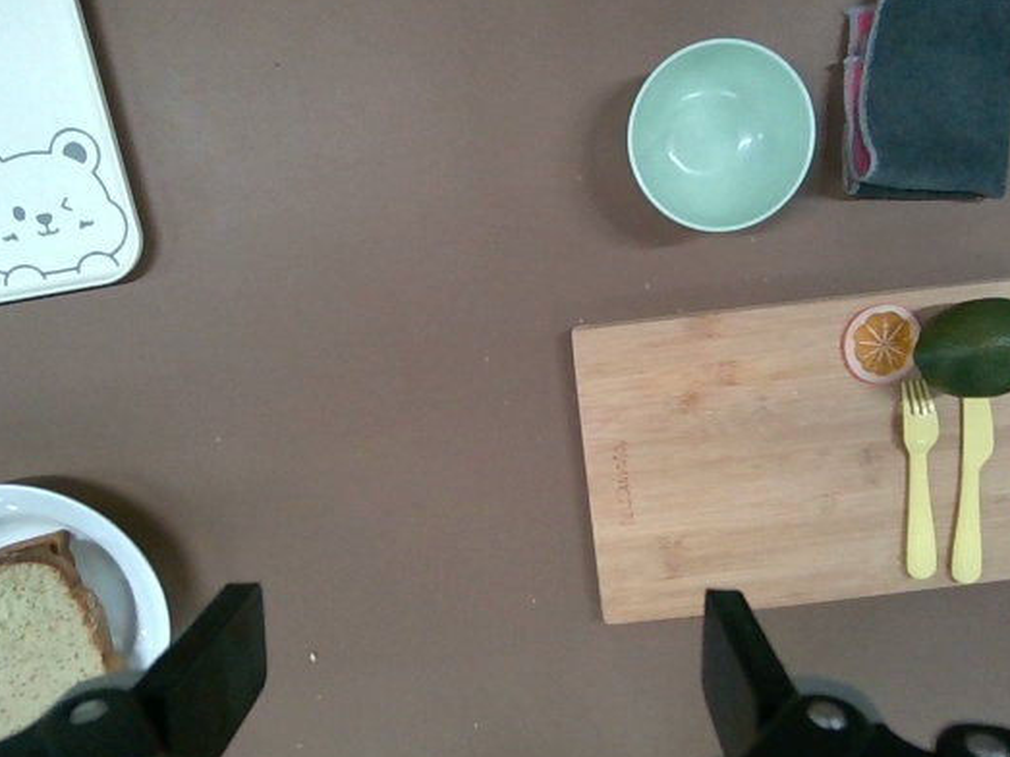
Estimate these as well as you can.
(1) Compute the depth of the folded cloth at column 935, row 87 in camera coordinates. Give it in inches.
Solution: 19.7
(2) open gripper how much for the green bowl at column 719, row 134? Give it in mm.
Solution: 120
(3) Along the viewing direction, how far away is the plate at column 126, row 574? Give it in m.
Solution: 0.569
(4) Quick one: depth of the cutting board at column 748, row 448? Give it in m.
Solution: 0.557
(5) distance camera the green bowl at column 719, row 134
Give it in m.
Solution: 0.514
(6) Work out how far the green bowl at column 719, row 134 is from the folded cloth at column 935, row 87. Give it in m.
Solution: 0.146
